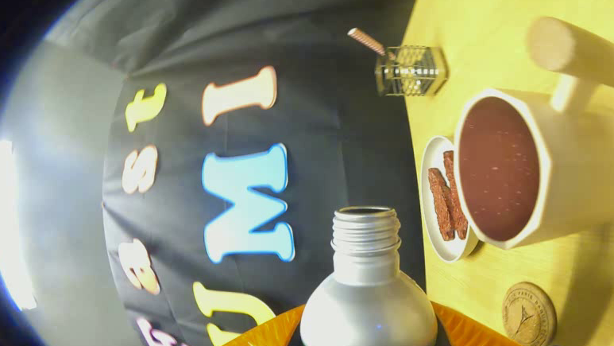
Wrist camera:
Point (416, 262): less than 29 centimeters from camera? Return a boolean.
False
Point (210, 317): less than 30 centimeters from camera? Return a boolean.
False
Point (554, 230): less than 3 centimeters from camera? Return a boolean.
False
